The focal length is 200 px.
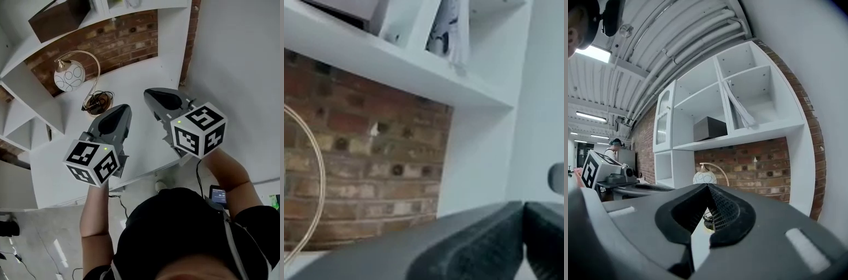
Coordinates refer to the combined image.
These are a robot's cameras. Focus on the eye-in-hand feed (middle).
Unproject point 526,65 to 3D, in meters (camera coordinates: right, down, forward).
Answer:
(0.438, -0.329, 0.790)

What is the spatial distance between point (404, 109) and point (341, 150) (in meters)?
0.208

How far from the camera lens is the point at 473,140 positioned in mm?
578

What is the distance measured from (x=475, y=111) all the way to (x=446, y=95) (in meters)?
0.120

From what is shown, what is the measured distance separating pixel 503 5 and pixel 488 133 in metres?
0.394

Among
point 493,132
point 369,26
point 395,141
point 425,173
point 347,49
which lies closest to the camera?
point 369,26

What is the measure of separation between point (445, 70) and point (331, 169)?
40.1 centimetres

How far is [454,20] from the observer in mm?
330

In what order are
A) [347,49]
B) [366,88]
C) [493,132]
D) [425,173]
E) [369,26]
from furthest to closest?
1. [425,173]
2. [366,88]
3. [493,132]
4. [347,49]
5. [369,26]

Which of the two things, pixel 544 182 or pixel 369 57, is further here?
pixel 544 182

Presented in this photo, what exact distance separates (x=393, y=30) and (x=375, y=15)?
126mm

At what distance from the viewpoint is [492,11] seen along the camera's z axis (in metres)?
0.549

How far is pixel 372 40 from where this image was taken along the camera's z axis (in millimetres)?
283

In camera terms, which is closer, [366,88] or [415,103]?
[366,88]

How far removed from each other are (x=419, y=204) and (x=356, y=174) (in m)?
0.230

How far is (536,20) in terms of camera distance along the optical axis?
768mm

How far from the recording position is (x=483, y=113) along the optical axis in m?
0.560

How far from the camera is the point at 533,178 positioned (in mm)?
716

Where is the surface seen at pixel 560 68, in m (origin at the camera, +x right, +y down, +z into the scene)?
(0.521, -0.279, 0.647)

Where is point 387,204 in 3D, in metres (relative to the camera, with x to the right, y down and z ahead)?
(-0.113, 0.192, 0.662)

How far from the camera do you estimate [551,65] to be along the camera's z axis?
68.6cm

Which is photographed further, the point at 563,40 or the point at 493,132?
the point at 563,40

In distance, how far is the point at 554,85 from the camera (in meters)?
0.665
